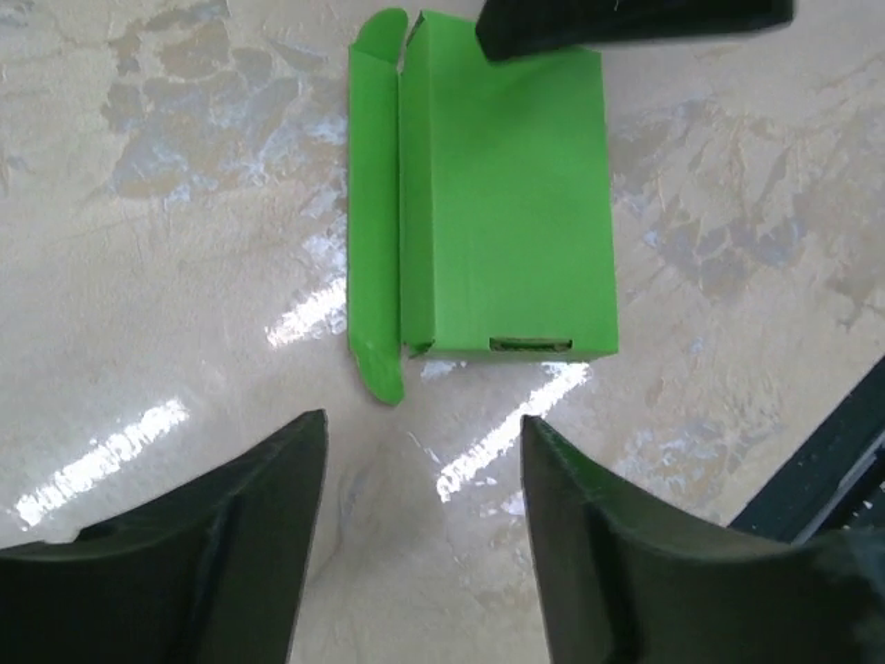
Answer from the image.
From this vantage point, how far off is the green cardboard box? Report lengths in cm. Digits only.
19.5
